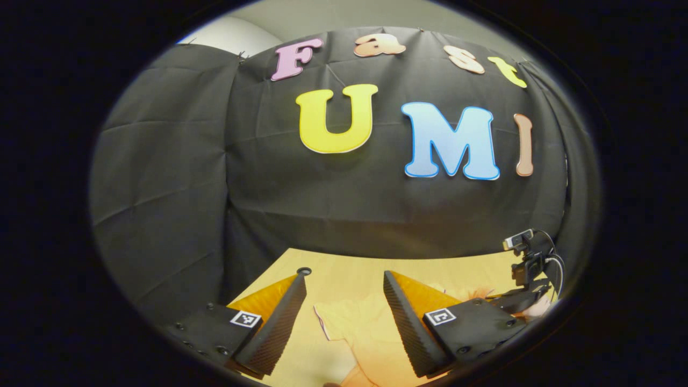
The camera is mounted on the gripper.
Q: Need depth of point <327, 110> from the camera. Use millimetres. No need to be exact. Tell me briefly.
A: About 649 mm.
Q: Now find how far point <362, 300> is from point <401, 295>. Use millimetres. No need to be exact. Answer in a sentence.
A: The distance is about 440 mm.
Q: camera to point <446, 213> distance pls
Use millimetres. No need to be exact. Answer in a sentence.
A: It's roughly 590 mm from the lens.
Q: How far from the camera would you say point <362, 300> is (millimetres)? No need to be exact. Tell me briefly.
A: Close to 438 mm.
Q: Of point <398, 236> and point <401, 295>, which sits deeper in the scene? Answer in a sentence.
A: It would be point <398, 236>.
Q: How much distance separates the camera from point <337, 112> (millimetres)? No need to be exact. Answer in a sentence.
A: The depth is 642 mm.
